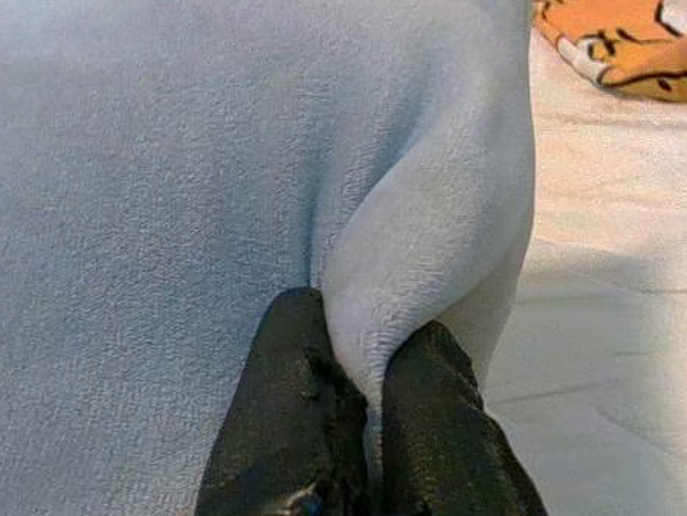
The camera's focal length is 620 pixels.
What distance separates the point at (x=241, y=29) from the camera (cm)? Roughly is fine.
11 cm
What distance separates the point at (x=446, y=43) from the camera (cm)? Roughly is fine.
11 cm
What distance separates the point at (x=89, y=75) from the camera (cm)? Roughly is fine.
10 cm
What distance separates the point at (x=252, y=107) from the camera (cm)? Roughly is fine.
11 cm
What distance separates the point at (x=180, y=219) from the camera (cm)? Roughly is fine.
10 cm
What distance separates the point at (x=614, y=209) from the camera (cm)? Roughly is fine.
42 cm
